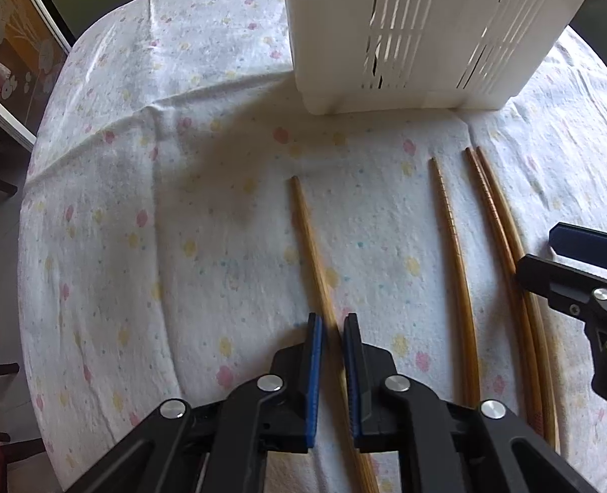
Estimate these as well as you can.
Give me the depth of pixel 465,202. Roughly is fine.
About 14 cm from the camera.
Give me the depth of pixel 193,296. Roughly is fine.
About 14 cm from the camera.
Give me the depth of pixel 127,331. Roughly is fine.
About 13 cm from the camera.
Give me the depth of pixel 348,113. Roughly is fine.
About 16 cm from the camera.
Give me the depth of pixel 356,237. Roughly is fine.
About 14 cm from the camera.
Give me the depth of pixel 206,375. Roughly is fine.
About 13 cm from the camera.
